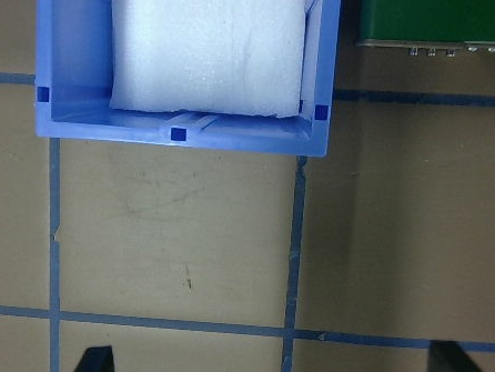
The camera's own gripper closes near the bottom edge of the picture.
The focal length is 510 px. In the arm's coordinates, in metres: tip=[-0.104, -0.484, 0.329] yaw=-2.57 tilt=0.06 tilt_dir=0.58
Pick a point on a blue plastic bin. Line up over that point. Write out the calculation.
Blue plastic bin: pixel (74, 42)
Spot straight below the gripper: (264, 192)
Offset right in the image ≈ -0.138 m
Offset up in the image ≈ 0.131 m
Image right, in the arm's axes = (cos(yaw), sin(yaw)) = (cos(-2.57), sin(-2.57)) = (-0.841, -0.541)
Image up, in the arm's axes = (-sin(yaw), cos(yaw)) = (0.541, -0.841)
Move = offset right × image right + offset up × image up = -0.138 × (-0.841, -0.541) + 0.131 × (0.541, -0.841) = (0.187, -0.036) m
Target = tip + move = (-0.104, -0.484) + (0.187, -0.036) = (0.083, -0.520) m
Distance to move = √(0.187² + (-0.036)²) = 0.190 m
Already lined up (within 0.02 m)? 0.190 ≥ 0.02, so no
